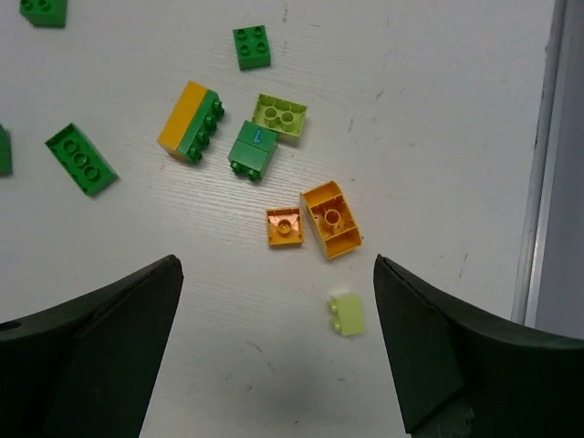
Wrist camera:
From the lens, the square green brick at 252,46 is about 13.4 inches away.
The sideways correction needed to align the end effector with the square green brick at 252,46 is 1.3 inches to the left.
